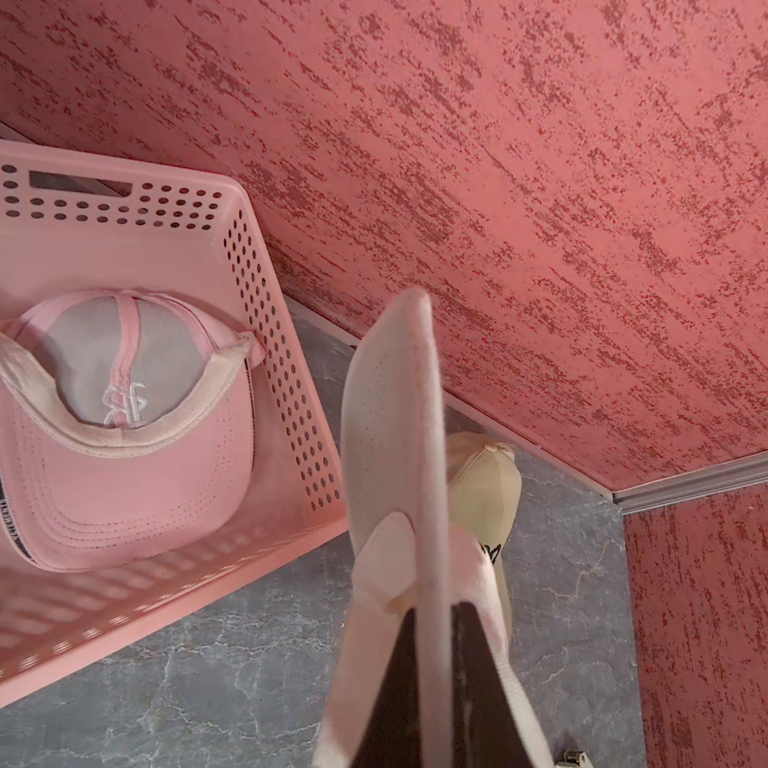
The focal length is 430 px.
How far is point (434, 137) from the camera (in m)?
0.37
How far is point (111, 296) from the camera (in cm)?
36.2
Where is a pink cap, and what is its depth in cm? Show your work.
Position in the image: (105, 388)
Edges: (74, 293), (143, 557)
Span in the image = √((143 − 74)² + (557 − 293)²) = 273 px
Actual span ≈ 20.5 cm
Distance from the camera = focal length × actual span / span in the image = 430 × 20.5 / 273 = 32.3 cm
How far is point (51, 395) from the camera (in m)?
0.30
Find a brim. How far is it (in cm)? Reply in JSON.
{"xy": [88, 513], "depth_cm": 31.4}
